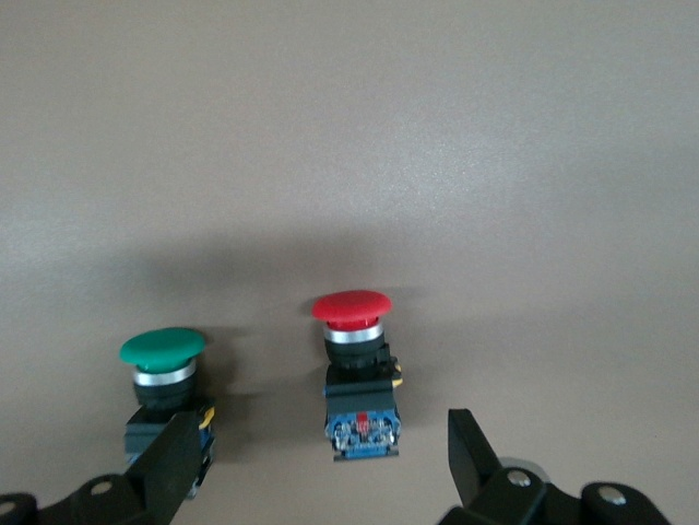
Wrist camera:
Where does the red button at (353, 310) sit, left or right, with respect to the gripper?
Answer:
right
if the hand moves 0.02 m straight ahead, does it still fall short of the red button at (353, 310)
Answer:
yes
